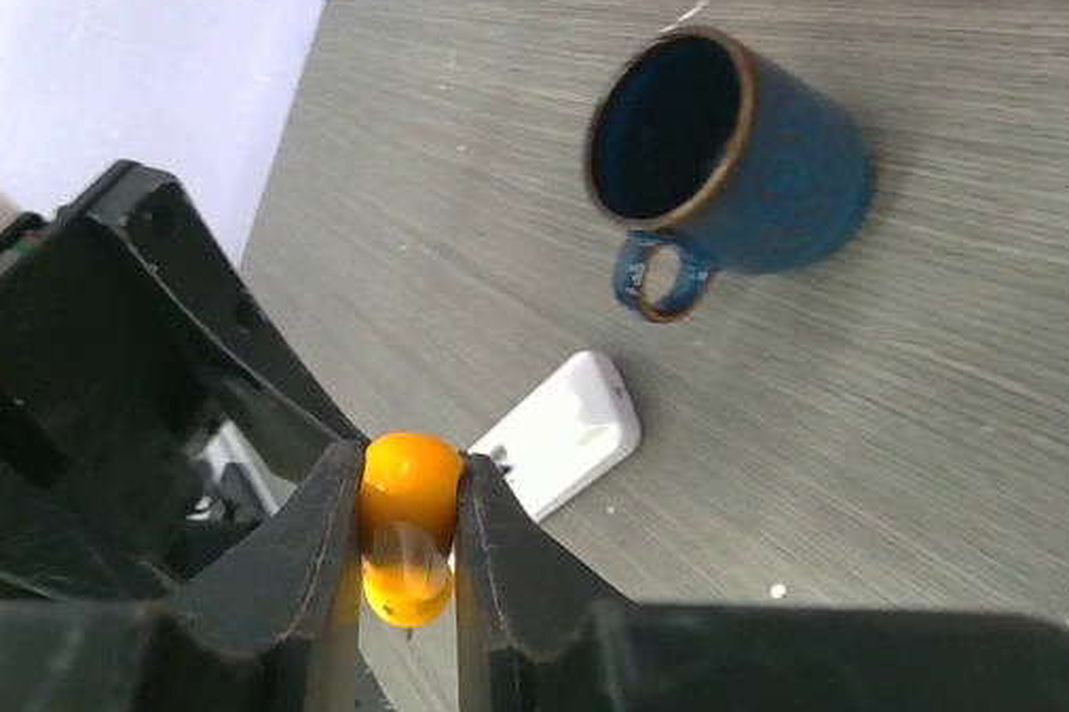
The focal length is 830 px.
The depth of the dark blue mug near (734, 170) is 0.227 m.
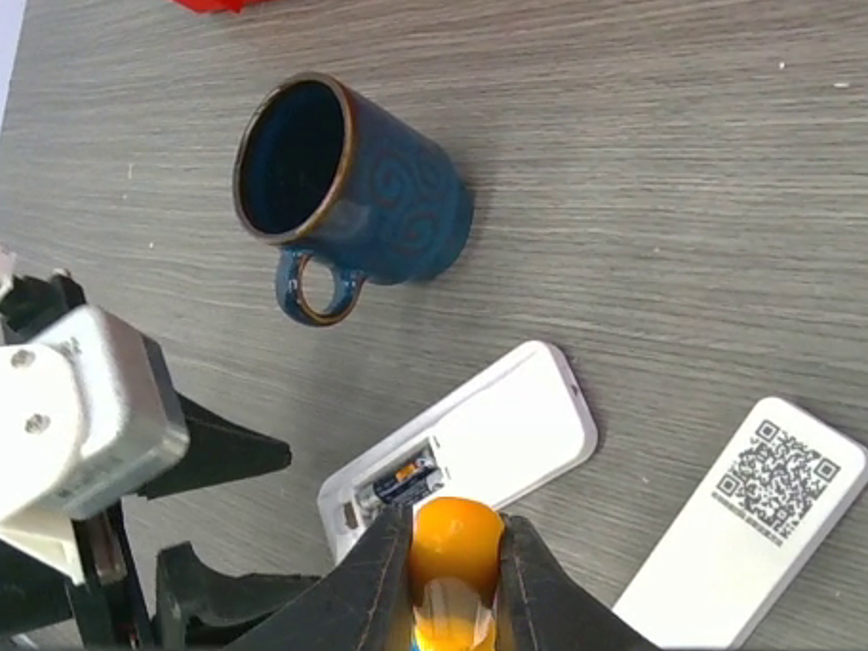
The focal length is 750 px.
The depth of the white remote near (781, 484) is 0.212 m.
